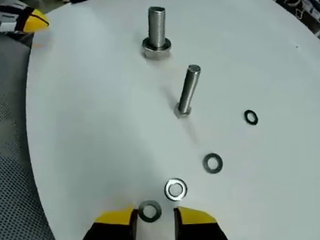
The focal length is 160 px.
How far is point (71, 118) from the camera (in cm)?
15.7
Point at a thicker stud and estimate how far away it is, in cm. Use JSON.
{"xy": [157, 31], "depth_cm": 14.9}
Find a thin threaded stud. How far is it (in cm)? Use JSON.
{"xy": [187, 90], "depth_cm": 11.9}
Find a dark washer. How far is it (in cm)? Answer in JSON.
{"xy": [149, 211], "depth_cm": 12.4}
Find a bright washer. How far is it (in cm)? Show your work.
Pixel: (176, 189)
Endpoints: (164, 189), (187, 189)
Span in the image = 187 - 164 = 23 px
Actual span ≈ 2.0 cm
Depth = focal length * actual span / span in the image = 160 * 2.0 / 23 = 13.9 cm
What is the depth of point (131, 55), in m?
0.188
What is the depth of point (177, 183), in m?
0.132
